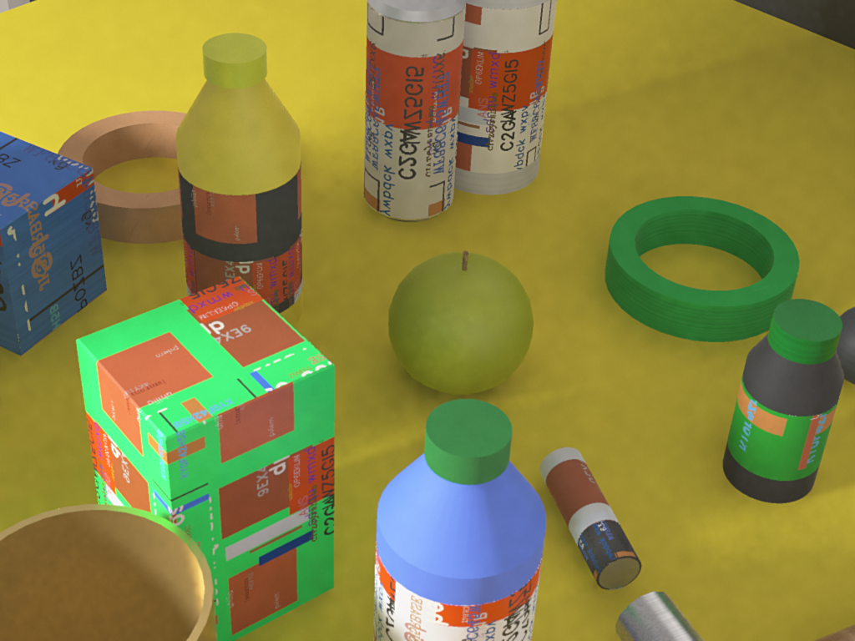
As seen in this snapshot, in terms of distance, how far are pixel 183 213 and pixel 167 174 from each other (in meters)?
0.159

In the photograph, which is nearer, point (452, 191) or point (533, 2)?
point (533, 2)

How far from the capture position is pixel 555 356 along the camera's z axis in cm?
76.0

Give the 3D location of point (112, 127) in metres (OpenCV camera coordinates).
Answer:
(-0.188, -0.115, 0.873)

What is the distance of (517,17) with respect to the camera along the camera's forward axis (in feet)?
2.642

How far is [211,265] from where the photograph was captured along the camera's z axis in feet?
2.393

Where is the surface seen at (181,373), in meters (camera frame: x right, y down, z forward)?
(-0.091, 0.020, 0.544)

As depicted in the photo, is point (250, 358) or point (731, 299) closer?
point (250, 358)

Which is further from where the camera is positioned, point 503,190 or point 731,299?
point 503,190

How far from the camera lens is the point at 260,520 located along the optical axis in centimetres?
57.4

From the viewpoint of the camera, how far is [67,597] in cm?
55.9

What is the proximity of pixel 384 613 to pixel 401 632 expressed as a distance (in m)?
0.010

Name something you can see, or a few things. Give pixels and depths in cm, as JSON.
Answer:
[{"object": "can", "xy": [412, 106], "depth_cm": 79.8}, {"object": "box", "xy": [221, 443], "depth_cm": 53.6}]

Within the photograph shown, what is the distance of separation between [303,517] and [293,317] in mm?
195

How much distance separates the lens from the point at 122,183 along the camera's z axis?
86.9 centimetres

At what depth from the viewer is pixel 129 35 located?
1014 millimetres

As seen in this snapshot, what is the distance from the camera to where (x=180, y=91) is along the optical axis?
0.957 metres

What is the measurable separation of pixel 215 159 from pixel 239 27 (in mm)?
364
